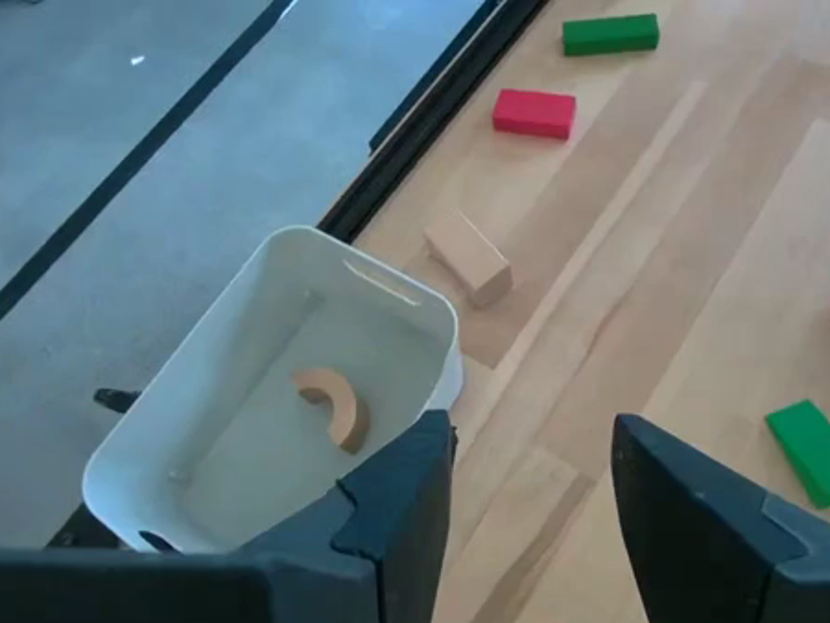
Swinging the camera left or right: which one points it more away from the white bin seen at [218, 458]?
right
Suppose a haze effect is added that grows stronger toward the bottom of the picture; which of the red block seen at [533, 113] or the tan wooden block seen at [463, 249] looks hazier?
the tan wooden block
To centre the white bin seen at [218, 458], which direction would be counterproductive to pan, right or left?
right
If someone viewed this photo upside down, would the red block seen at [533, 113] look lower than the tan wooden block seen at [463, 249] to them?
yes
